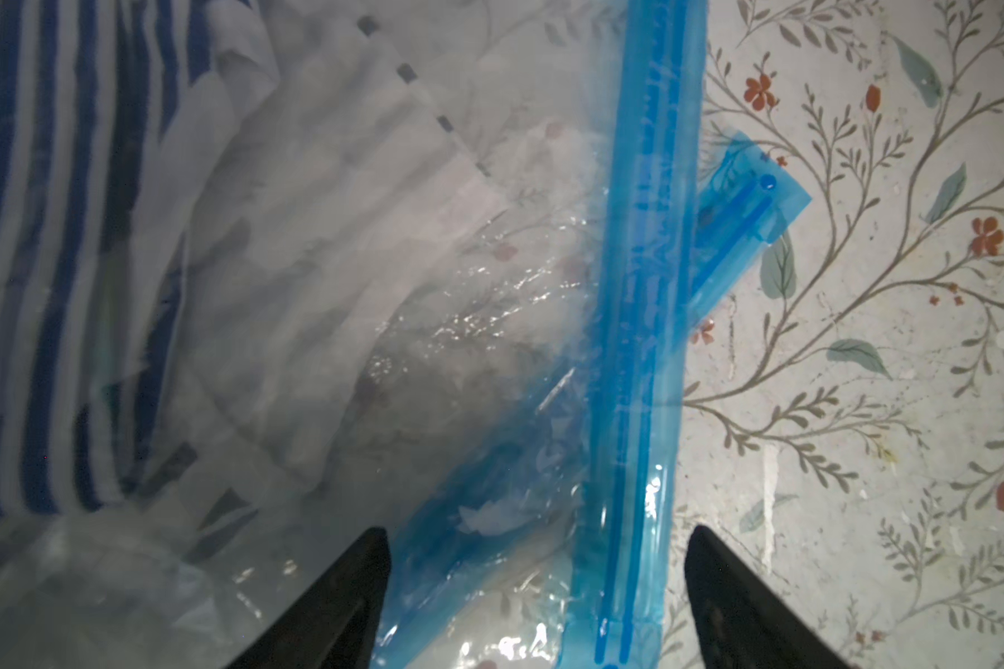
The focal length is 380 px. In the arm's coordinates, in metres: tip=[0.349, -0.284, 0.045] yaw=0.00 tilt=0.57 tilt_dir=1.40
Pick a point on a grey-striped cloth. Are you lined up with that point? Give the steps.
Grey-striped cloth: pixel (131, 82)
Spot straight below the gripper: (526, 506)
Offset right in the image ≈ -0.111 m
Offset up in the image ≈ 0.116 m
Image right, in the arm's axes = (cos(yaw), sin(yaw)) = (cos(0.00), sin(0.00)) = (1.000, 0.000)
Image up, in the arm's axes = (-sin(yaw), cos(yaw)) = (0.000, 1.000)
Move = offset right * image right + offset up * image up = -0.111 * (1.000, 0.000) + 0.116 * (0.000, 1.000) = (-0.111, 0.116) m
Target = tip + move = (0.349, -0.284) + (-0.111, 0.116) = (0.238, -0.168) m
Length of the move = sqrt((-0.111)^2 + 0.116^2) = 0.161 m
Lined up (within 0.02 m)? 0.161 >= 0.02, so no
